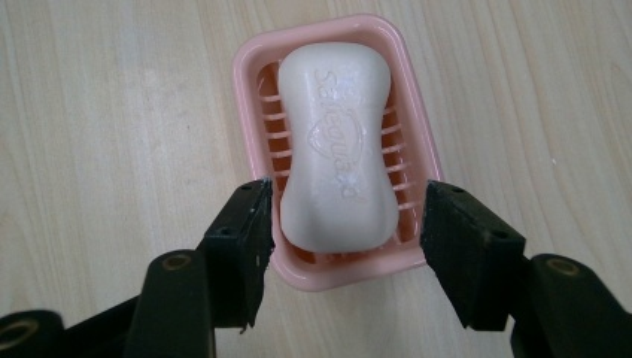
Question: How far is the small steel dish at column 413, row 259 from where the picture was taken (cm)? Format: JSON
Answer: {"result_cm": null}

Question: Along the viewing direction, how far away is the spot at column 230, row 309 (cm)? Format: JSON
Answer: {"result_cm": 7.1}

